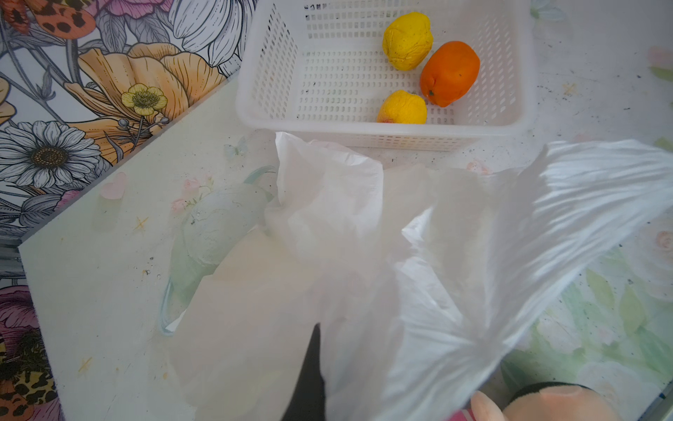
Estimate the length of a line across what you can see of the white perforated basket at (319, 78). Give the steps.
Actual span: about 35.6 cm
Edge pixels: (239, 75), (535, 75)
Span in pixels = 535 - 239 = 296 px
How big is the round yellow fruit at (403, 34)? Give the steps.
Actual span: about 7.0 cm
Edge pixels: (391, 22), (425, 56)
Span in pixels = sqrt((425 - 391)^2 + (56 - 22)^2) = 48 px
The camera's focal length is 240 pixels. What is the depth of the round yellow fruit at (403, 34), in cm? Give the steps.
Distance from the camera = focal length * actual span / span in pixels = 240 * 7.0 / 48 = 35.0 cm
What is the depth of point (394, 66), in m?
0.386
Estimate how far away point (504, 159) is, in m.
0.346
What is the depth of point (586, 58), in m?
0.373
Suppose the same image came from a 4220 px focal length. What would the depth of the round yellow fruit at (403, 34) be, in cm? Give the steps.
Distance from the camera = focal length * actual span / span in pixels = 4220 * 7.0 / 48 = 615.4 cm
